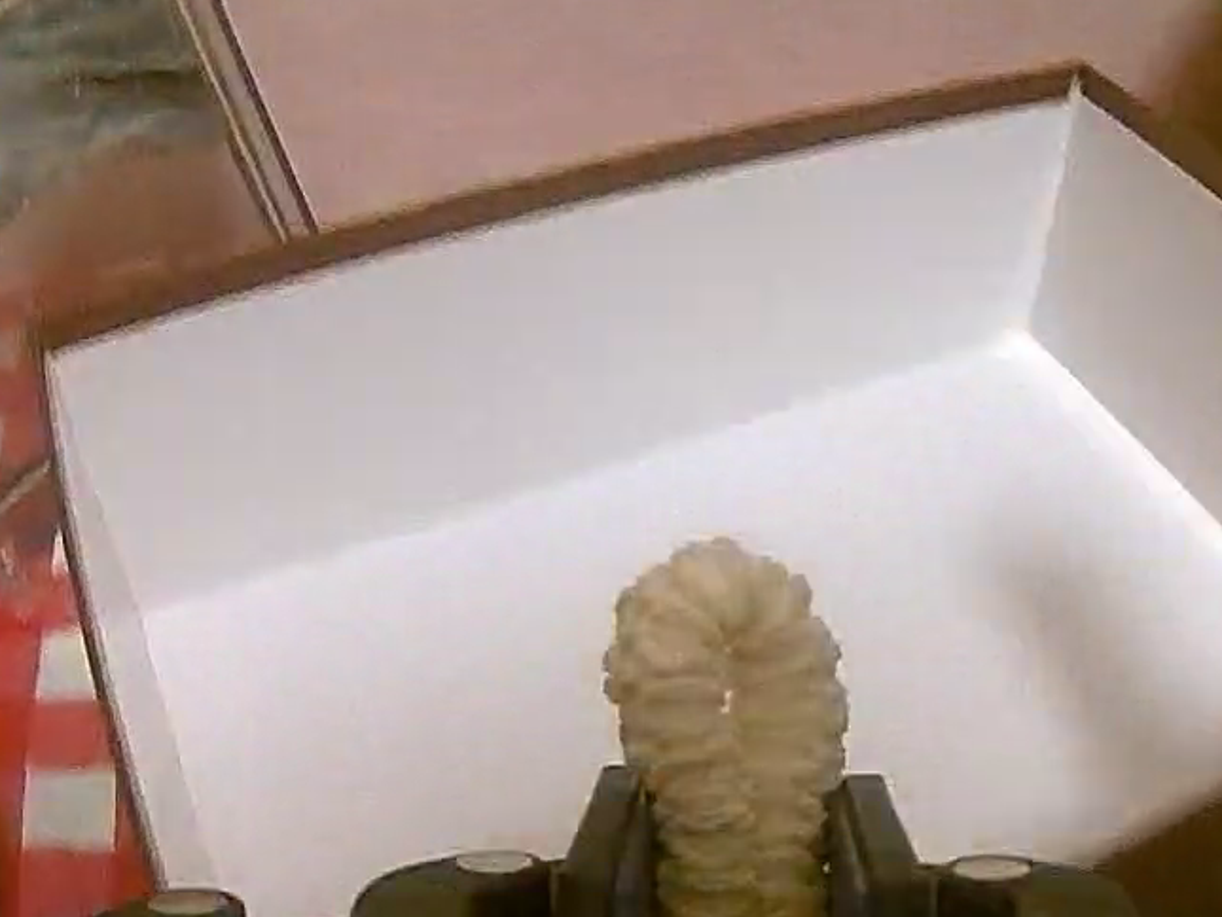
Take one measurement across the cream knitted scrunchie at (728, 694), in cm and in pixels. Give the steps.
Physical span ≈ 1.8 cm
Opposite edges: (649, 813), (843, 780)
Apparent span = √((843 - 649)² + (813 - 780)²) = 197 px
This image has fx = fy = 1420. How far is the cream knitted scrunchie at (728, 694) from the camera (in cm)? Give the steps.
Depth = focal length × physical span / apparent span = 1420 × 1.8 / 197 = 13.0 cm
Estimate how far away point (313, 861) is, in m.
0.35
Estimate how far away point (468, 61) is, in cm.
54.6
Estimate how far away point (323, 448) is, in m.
0.41
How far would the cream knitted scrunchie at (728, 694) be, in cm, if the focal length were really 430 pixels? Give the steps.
Depth = focal length × physical span / apparent span = 430 × 1.8 / 197 = 3.9 cm
